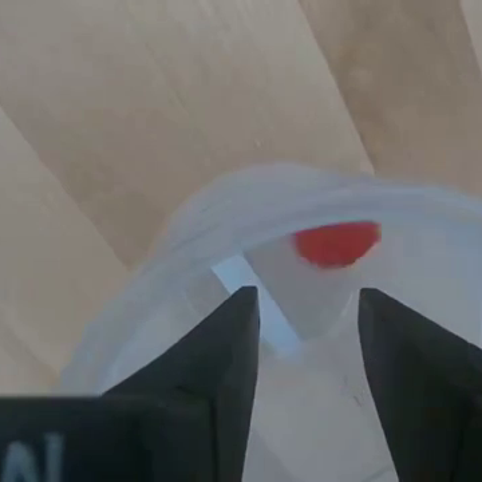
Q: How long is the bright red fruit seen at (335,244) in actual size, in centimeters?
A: 3.1 centimeters
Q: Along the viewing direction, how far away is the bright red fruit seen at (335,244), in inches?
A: 6.3 inches
